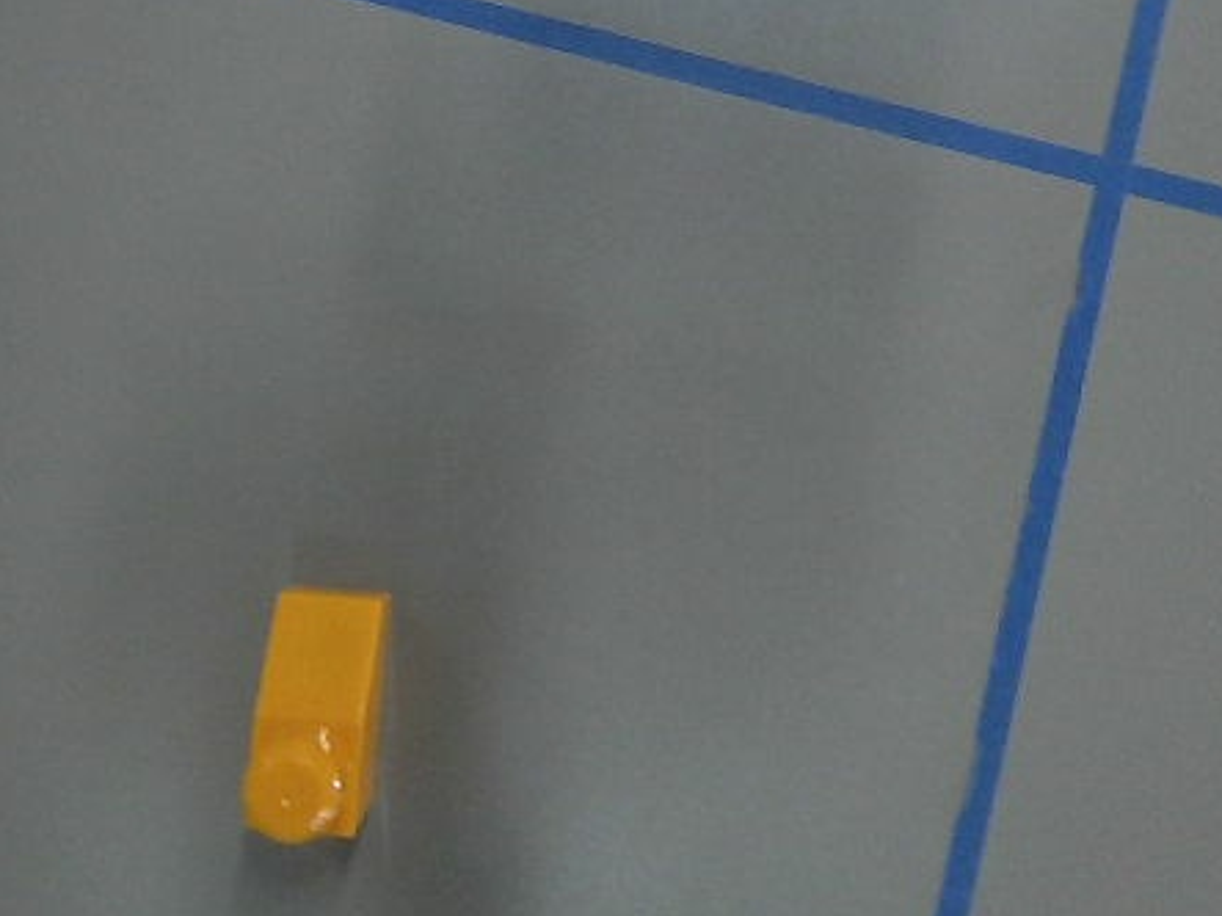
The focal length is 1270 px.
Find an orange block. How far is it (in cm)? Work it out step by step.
Position in the image: (315, 724)
Edge pixels: (304, 839), (326, 591)
Size in the image = √((326 − 304)² + (839 − 591)²) = 249 px
Actual size ≈ 7.1 cm
Distance from the camera = focal length × actual size / size in the image = 1270 × 7.1 / 249 = 36.2 cm
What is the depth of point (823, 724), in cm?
39.6
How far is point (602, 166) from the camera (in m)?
0.412
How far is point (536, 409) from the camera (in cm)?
40.5
